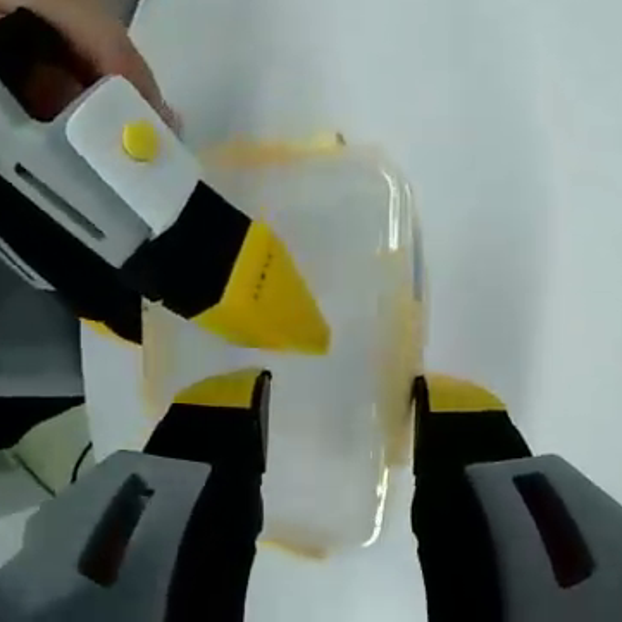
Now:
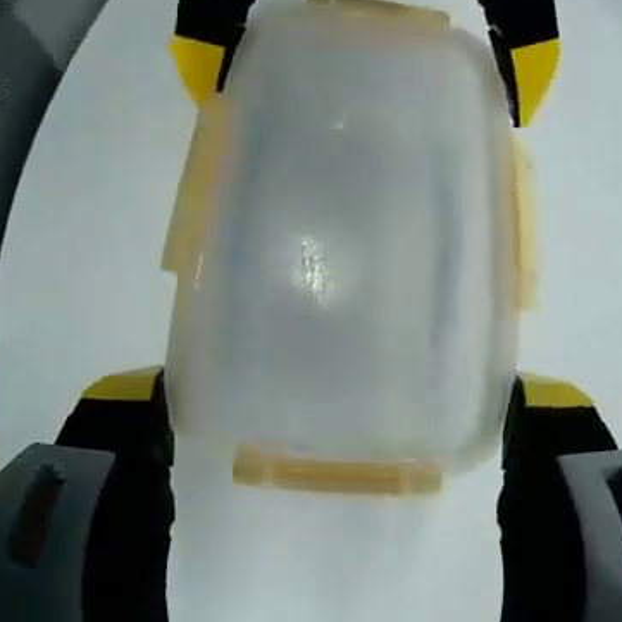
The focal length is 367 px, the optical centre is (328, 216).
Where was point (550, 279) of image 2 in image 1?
[528, 348]
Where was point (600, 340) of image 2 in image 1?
[592, 404]
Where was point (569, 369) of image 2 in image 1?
[547, 434]
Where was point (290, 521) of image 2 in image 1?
[291, 526]
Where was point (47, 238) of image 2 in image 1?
hidden
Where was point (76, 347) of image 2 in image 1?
[141, 401]
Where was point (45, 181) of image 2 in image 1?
hidden
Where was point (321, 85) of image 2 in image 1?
hidden
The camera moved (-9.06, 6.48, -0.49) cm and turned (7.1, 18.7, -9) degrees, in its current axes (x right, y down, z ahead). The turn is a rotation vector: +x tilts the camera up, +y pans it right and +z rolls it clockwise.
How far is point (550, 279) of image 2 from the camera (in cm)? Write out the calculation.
In image 1: (528, 348)
Lens distortion: too large to triangulate
Depth by eye ≈ 17.8 cm
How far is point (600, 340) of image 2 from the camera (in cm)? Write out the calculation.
In image 1: (592, 404)
Lens distortion: too large to triangulate
Depth by eye ≈ 16.9 cm
